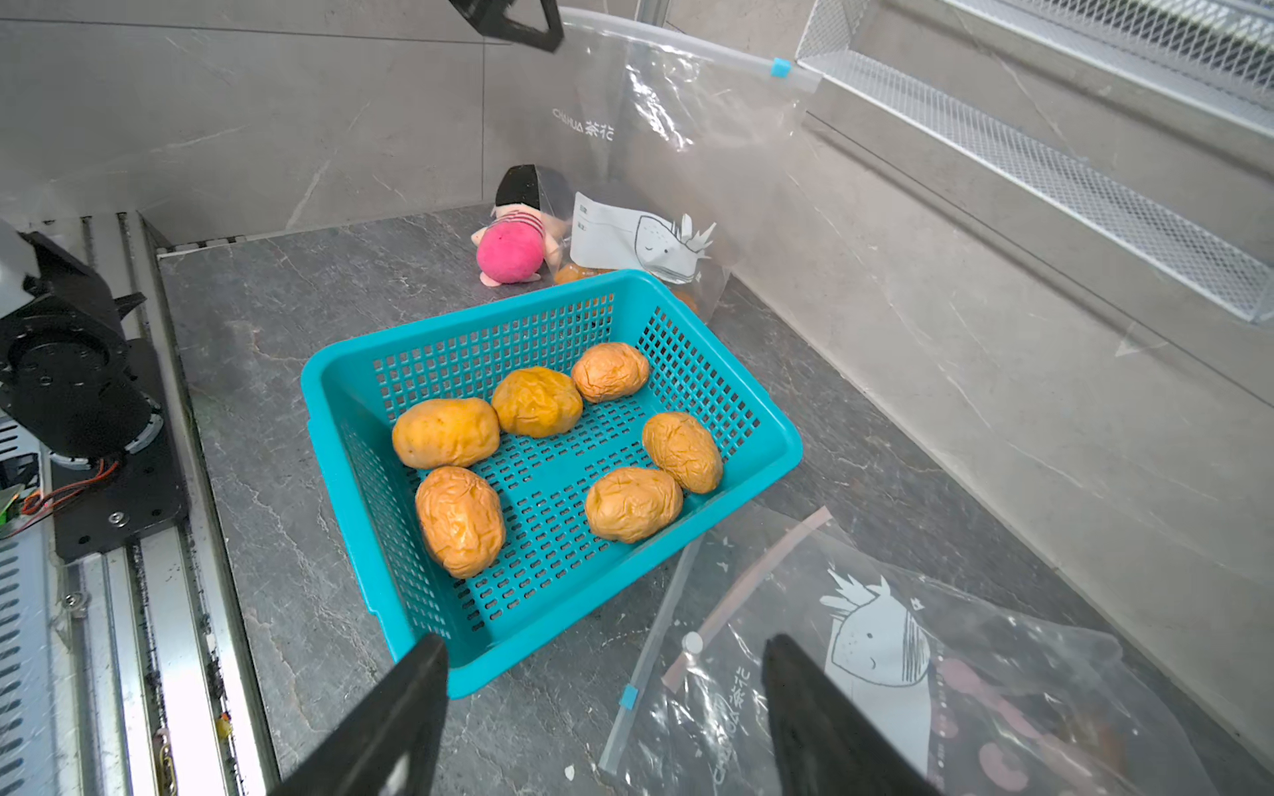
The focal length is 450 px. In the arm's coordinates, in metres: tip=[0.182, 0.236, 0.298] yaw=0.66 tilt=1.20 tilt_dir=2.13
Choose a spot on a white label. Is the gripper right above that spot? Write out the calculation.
White label: pixel (621, 241)
Going straight down, the gripper lands at: (518, 768)
Gap right in the image ~ 0.037 m
Gap up in the image ~ 0.402 m
Image right, in the arm's axes = (cos(yaw), sin(yaw)) = (cos(0.66), sin(0.66)) = (0.790, 0.613)
Image up, in the arm's axes = (-sin(yaw), cos(yaw)) = (-0.613, 0.790)
Move = gap right * image right + gap up * image up = 0.037 * (0.790, 0.613) + 0.402 * (-0.613, 0.790) = (-0.217, 0.340) m
New position = tip + move = (0.182, 0.236) + (-0.217, 0.340) = (-0.035, 0.576) m
Length of the move = sqrt((-0.217)**2 + 0.340**2) = 0.403 m
Lined up (within 0.02 m)? 0.403 >= 0.02, so no
